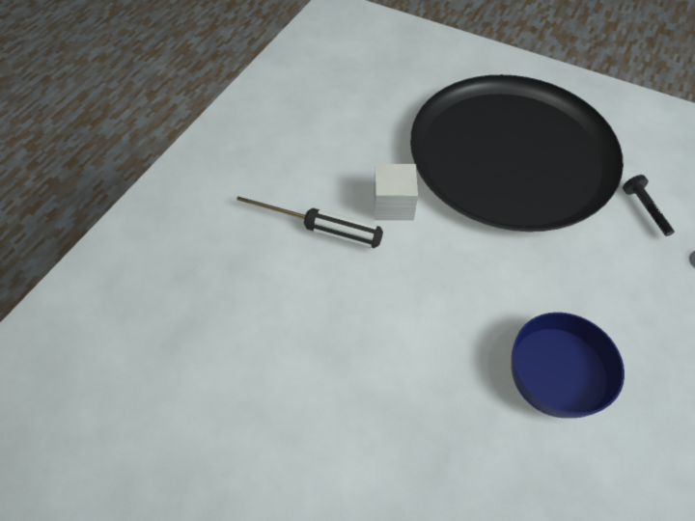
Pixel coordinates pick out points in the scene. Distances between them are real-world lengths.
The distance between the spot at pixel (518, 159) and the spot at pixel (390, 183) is 130mm.
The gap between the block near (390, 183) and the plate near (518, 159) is 7mm.
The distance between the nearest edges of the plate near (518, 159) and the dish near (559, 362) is 76mm.
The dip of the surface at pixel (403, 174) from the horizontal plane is 0°.
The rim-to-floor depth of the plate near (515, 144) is 12mm.
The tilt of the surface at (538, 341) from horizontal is 0°.
